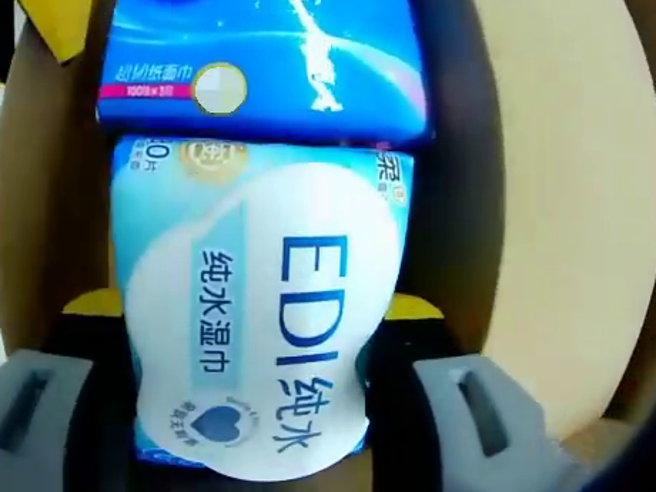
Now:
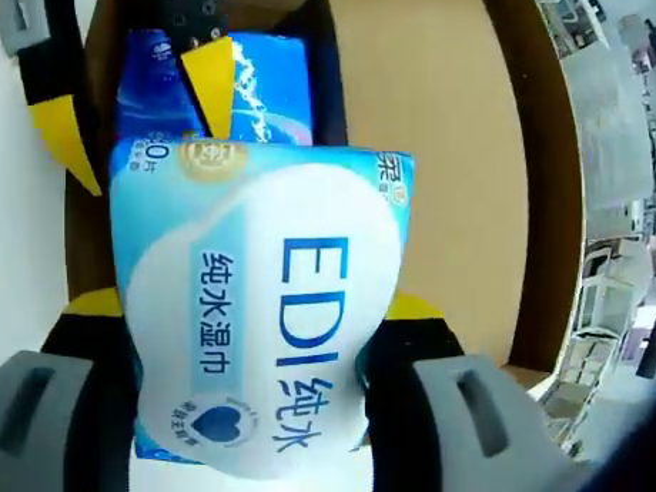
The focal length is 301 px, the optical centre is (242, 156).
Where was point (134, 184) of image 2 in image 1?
moved
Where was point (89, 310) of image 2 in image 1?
on the gripper
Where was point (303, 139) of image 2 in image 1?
[411, 90]
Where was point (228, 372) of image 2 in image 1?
moved
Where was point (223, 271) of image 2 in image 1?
moved
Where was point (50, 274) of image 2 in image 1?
hidden
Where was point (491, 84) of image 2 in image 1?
[623, 39]
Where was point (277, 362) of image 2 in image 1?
moved
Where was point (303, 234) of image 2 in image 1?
moved
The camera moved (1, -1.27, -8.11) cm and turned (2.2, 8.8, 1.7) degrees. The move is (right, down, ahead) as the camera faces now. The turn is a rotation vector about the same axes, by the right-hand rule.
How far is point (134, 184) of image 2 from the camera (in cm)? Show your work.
Same point in image 1: it moved, so can't triangulate
Depth by eye ≈ 7.7 cm
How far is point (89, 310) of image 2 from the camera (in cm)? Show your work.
Same point in image 1: it moves with the camera, so can't triangulate
Depth by eye ≈ 7.8 cm
